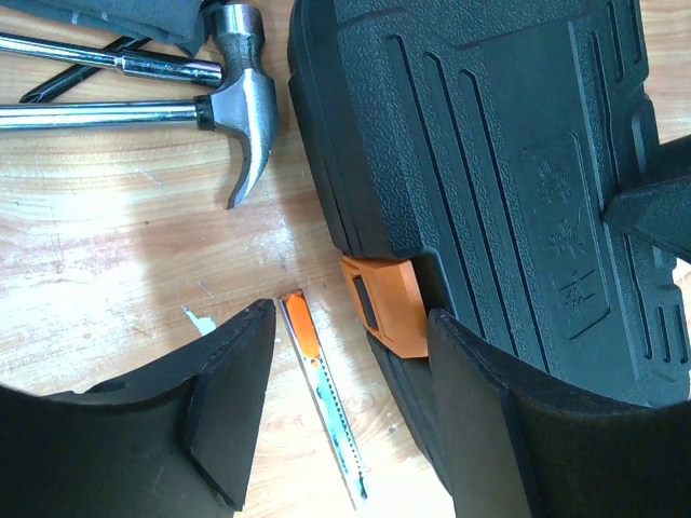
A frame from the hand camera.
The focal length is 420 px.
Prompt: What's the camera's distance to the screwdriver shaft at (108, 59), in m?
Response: Roughly 0.144m.

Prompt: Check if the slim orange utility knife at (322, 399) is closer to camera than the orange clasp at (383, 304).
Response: no

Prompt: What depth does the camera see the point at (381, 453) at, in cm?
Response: I'd estimate 21.7cm.

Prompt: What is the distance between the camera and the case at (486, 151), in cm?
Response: 14.2cm, roughly.

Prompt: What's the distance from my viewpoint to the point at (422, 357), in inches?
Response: Close to 5.8in.

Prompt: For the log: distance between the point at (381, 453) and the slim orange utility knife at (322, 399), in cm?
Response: About 5.0cm apart.

